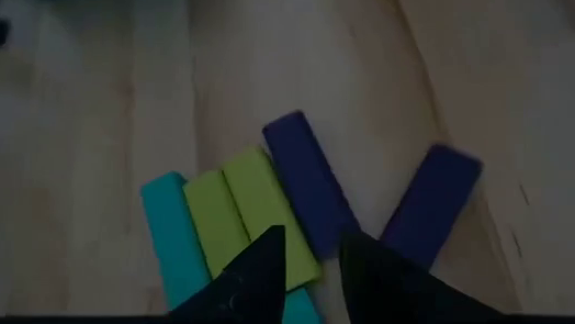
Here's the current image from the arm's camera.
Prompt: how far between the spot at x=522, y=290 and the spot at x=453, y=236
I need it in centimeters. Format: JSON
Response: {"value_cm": 3.4}

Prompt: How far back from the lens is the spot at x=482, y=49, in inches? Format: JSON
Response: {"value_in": 7.6}

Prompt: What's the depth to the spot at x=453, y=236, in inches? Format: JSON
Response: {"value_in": 6.5}

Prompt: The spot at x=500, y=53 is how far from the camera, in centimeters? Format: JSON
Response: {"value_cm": 18.9}

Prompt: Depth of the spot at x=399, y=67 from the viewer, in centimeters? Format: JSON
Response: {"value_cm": 20.1}

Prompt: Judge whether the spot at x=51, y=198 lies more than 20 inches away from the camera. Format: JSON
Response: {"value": false}

